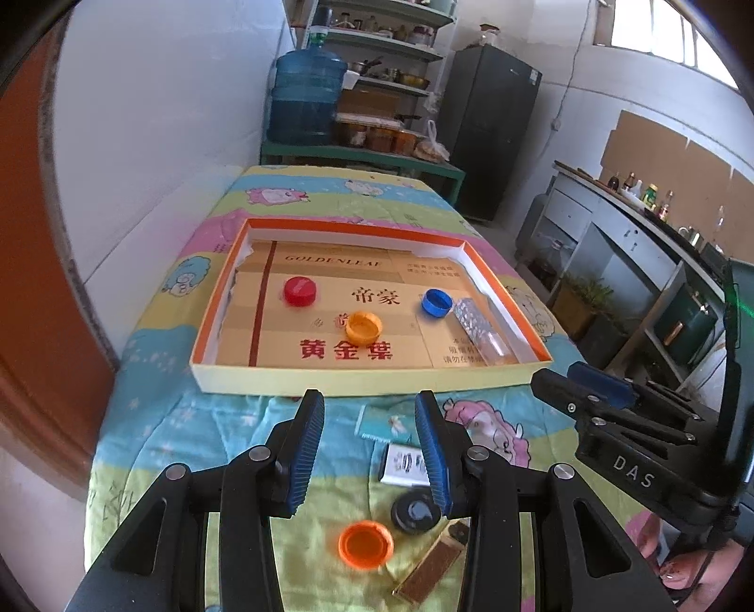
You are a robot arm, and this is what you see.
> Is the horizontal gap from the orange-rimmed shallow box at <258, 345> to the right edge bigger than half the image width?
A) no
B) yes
B)
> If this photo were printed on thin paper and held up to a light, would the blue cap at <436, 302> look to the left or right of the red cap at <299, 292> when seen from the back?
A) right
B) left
B)
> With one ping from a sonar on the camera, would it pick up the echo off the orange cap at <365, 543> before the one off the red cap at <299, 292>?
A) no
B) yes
B)
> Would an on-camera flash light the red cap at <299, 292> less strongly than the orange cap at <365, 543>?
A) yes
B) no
A)
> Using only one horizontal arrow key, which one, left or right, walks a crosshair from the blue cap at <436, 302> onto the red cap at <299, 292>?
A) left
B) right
A)
